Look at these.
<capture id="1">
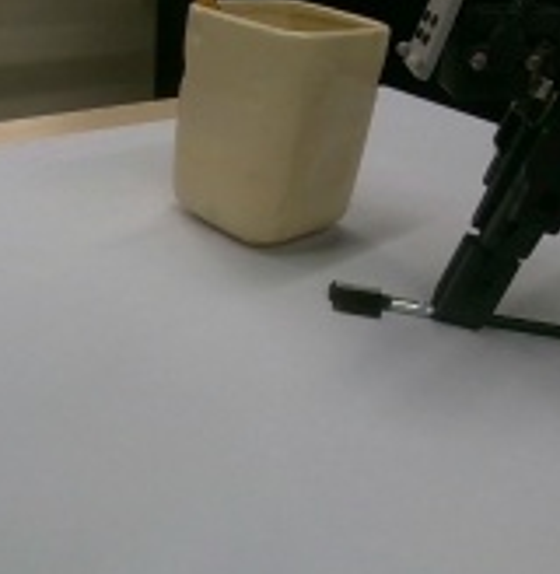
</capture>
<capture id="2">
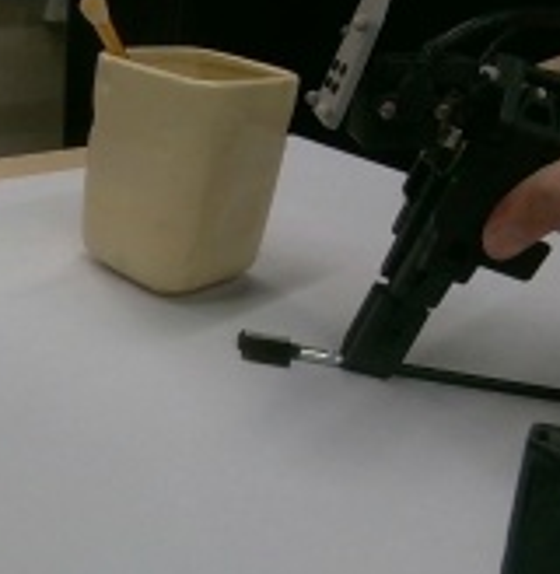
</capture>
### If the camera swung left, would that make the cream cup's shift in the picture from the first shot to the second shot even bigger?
No

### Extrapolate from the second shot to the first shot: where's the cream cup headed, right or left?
Right

